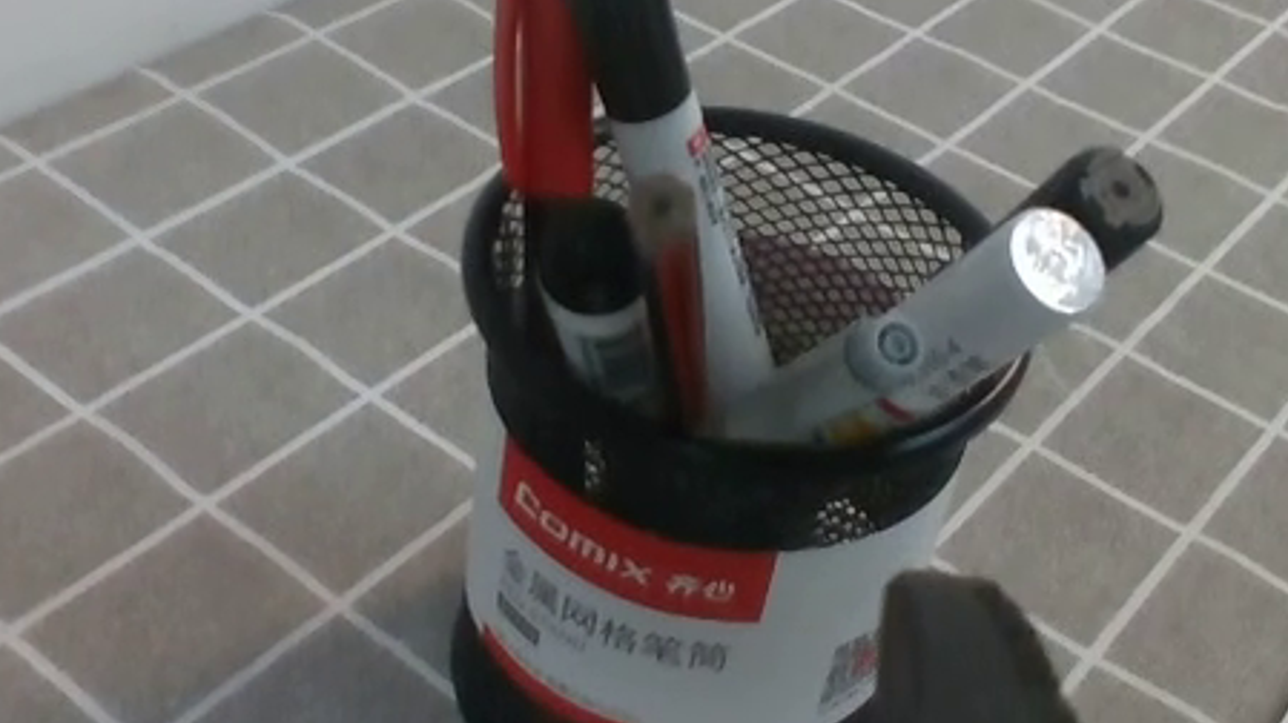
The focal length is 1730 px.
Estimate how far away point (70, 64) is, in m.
0.46
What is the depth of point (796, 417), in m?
0.25
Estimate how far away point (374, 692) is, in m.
0.33
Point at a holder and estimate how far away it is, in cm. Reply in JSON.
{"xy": [655, 586], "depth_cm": 26.3}
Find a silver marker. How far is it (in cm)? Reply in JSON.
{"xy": [971, 317], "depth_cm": 22.5}
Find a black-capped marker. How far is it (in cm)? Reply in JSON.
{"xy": [641, 113], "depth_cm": 27.1}
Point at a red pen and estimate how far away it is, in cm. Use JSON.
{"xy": [540, 98], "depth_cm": 27.2}
